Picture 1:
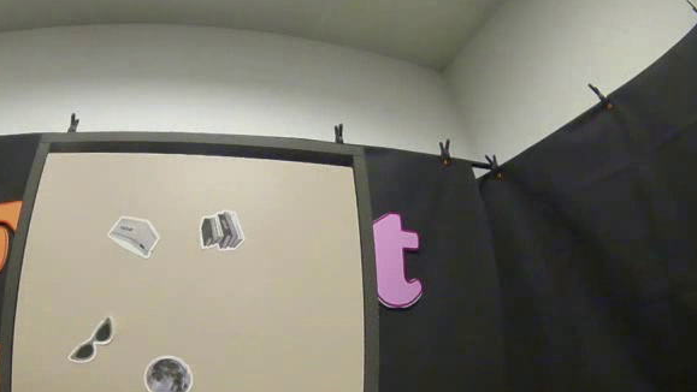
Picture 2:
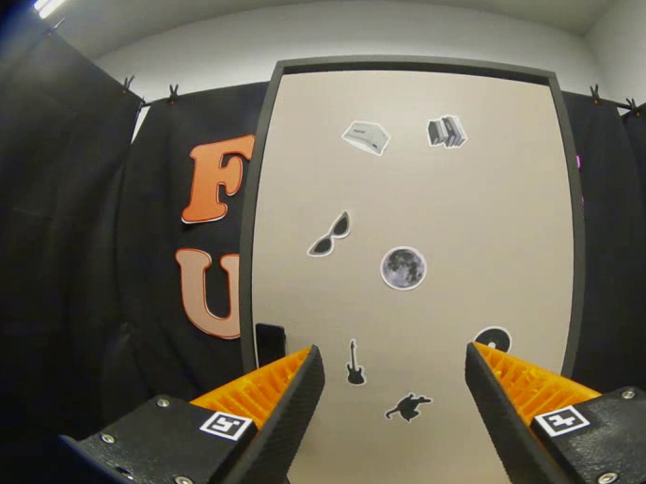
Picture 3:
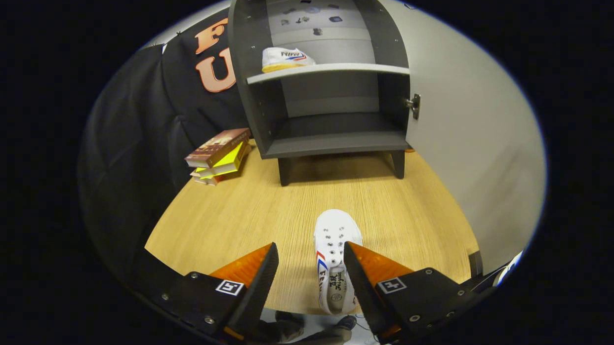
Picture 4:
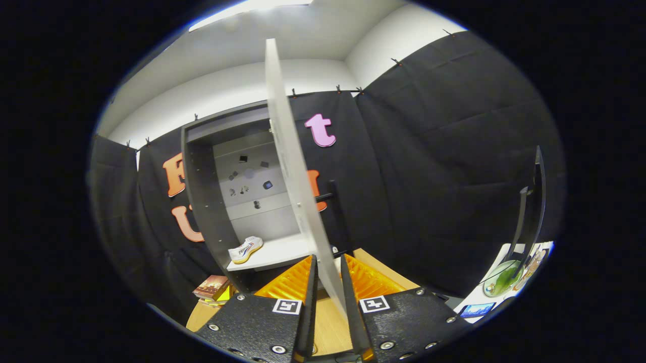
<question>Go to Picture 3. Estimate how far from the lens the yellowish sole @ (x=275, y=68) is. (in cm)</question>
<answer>12.6 cm</answer>
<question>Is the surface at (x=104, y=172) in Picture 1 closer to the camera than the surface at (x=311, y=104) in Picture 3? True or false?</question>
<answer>false</answer>
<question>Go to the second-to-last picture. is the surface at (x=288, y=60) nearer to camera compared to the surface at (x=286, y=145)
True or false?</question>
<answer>true</answer>
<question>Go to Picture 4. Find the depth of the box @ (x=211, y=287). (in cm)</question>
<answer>25.3 cm</answer>
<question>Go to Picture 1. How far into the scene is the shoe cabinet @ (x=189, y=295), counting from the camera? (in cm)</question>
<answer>33.1 cm</answer>
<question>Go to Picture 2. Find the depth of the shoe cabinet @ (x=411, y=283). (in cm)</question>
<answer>28.7 cm</answer>
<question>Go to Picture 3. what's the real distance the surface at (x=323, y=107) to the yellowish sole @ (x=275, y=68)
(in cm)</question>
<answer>15.2 cm</answer>
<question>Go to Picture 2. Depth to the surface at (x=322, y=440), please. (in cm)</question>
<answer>29.6 cm</answer>
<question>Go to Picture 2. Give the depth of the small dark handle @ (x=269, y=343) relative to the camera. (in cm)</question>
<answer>31.0 cm</answer>
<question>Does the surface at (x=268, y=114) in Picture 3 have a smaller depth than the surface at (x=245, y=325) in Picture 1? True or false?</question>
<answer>true</answer>
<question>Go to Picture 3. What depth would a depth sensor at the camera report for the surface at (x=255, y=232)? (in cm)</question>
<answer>15.3 cm</answer>
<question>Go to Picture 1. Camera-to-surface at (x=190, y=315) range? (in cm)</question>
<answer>32.2 cm</answer>
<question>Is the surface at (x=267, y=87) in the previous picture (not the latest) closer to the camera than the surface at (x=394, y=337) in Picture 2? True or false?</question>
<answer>true</answer>
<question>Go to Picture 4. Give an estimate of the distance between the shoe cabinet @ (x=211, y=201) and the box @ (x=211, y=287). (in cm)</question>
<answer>25.7 cm</answer>
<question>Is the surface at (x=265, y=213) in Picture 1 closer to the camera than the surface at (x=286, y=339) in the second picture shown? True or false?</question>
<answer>false</answer>
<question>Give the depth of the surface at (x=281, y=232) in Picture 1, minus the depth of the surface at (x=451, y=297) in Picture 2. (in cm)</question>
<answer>12.0 cm</answer>
